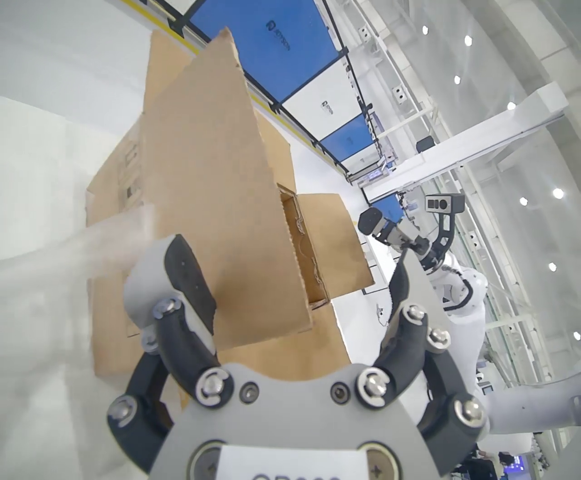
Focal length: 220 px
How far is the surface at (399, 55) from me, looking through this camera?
Roughly 528.0 cm
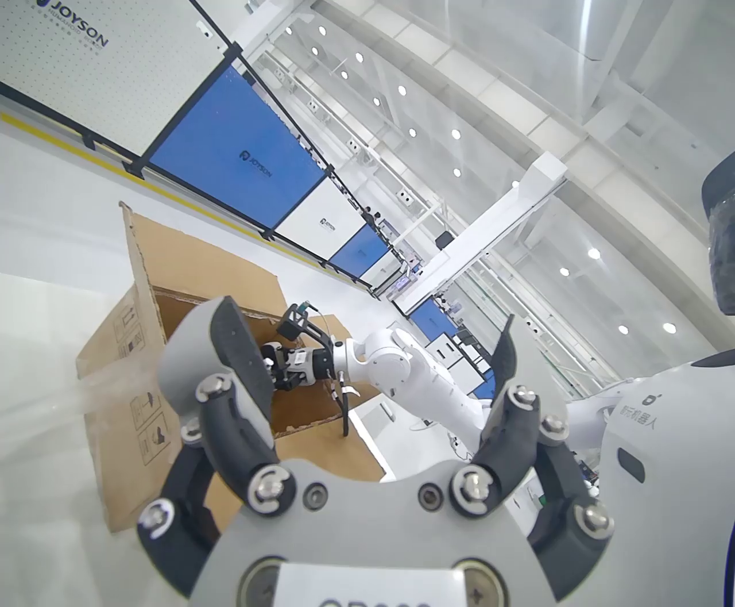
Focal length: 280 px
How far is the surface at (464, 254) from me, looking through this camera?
Roughly 586.5 cm
